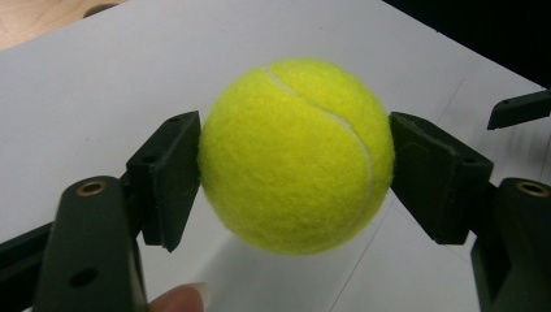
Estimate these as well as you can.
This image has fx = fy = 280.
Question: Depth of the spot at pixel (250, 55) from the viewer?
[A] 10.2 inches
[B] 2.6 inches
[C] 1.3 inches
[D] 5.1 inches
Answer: [A] 10.2 inches

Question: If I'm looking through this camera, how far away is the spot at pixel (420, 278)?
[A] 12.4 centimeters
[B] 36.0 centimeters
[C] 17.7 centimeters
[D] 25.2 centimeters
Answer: [C] 17.7 centimeters

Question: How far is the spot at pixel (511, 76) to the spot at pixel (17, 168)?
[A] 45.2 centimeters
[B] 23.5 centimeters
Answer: [A] 45.2 centimeters

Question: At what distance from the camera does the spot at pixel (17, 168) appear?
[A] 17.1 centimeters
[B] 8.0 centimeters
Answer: [A] 17.1 centimeters

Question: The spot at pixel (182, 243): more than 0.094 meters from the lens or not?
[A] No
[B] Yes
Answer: [B] Yes

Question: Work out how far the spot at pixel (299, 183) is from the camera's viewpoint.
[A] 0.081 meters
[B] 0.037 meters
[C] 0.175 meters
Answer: [A] 0.081 meters

